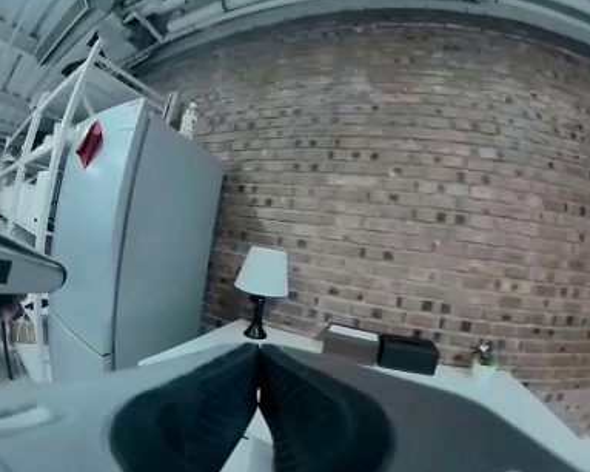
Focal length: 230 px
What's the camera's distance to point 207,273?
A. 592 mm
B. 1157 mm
B. 1157 mm

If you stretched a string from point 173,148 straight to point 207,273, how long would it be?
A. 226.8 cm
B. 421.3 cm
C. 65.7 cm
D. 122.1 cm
C. 65.7 cm

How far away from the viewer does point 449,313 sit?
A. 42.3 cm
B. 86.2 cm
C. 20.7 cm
B. 86.2 cm

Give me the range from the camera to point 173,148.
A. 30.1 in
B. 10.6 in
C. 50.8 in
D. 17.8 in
A. 30.1 in

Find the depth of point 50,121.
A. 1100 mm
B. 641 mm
A. 1100 mm

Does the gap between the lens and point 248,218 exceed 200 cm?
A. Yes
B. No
B. No

